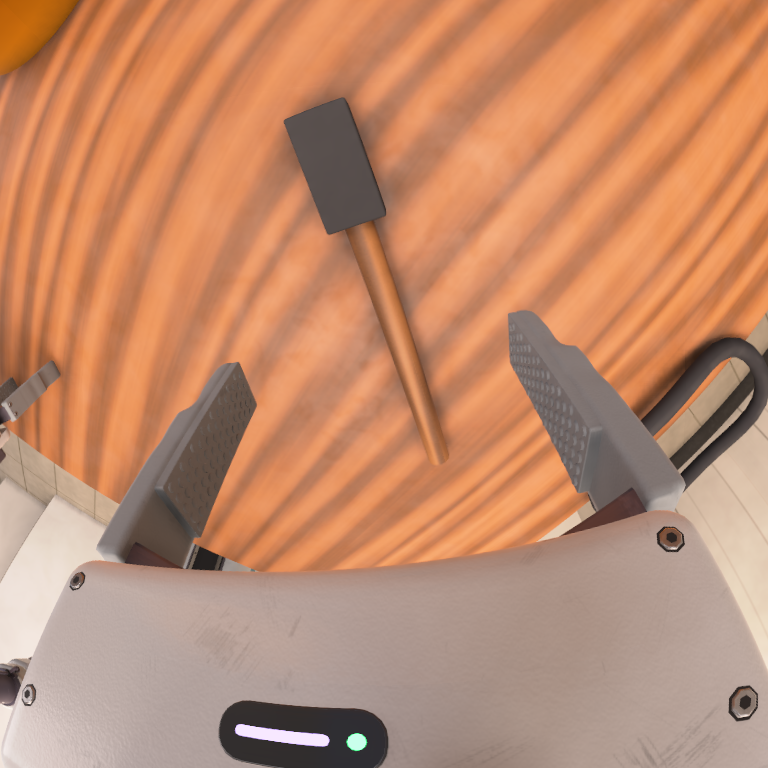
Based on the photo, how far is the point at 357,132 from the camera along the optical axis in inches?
8.45

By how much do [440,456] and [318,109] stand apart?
1.039 feet

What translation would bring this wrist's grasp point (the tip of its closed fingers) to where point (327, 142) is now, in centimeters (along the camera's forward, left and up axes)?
(7.1, 3.3, 15.1)

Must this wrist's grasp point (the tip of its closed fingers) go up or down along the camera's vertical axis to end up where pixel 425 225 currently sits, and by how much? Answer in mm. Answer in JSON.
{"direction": "up", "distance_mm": 113}

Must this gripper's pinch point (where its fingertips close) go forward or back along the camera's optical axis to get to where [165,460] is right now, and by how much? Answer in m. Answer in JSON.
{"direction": "back", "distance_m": 0.051}

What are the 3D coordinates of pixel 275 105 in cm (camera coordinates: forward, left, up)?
(22.4, 8.0, 20.6)

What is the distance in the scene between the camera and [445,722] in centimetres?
2.7

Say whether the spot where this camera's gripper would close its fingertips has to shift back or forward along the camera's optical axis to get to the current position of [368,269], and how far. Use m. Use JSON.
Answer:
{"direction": "forward", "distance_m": 0.127}

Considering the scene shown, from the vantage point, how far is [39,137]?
0.205 meters

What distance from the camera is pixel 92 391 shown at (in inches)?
14.06

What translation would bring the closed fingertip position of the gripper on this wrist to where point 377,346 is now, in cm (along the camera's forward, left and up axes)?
(18.5, 0.2, 2.4)

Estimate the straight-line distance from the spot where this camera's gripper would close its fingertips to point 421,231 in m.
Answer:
0.175

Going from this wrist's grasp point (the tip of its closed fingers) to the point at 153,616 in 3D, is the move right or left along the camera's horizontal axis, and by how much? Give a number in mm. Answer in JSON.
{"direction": "left", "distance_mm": 29}

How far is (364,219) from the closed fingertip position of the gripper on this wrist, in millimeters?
145

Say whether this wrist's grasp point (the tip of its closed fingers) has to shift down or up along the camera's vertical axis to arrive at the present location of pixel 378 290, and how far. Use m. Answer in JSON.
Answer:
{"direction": "up", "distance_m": 0.061}

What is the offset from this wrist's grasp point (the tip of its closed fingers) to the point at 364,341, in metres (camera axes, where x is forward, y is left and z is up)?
(0.183, 0.013, 0.028)

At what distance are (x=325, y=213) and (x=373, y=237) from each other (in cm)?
3.9

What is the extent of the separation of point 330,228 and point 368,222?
2.8 cm

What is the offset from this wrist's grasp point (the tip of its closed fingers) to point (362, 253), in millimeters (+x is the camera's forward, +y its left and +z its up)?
(120, 11, 86)

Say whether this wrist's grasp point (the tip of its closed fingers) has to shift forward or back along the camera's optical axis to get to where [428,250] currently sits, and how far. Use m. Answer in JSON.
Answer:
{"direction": "forward", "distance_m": 0.141}
